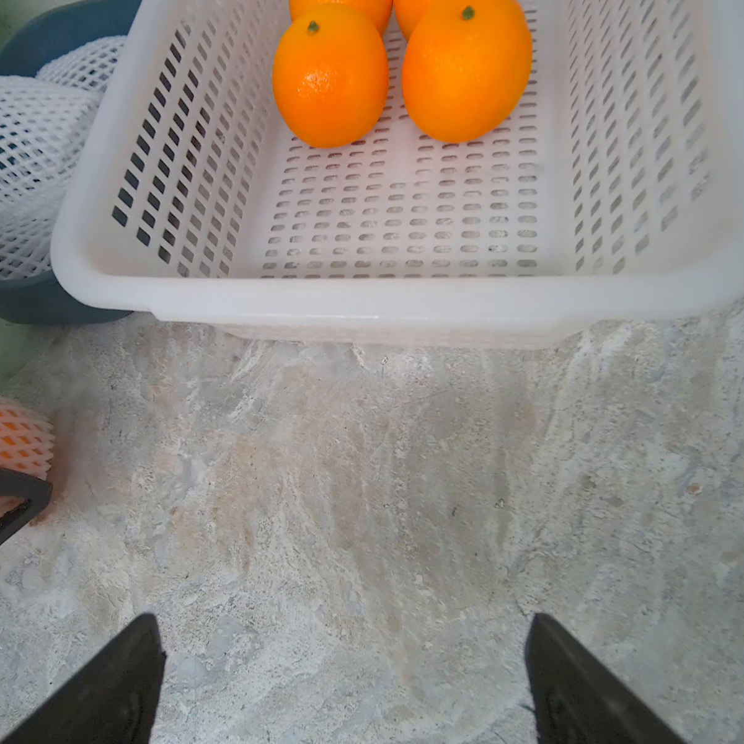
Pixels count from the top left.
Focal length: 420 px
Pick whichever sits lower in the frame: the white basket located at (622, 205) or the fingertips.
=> the fingertips
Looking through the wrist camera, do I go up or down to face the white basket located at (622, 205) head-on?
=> up
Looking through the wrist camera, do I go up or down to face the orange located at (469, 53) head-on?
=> up
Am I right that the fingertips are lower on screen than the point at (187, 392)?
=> yes
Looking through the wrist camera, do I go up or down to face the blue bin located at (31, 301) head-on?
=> up
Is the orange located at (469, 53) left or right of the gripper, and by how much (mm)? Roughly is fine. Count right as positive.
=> +71
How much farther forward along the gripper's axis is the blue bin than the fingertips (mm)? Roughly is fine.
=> 199
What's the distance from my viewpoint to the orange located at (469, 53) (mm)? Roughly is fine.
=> 232
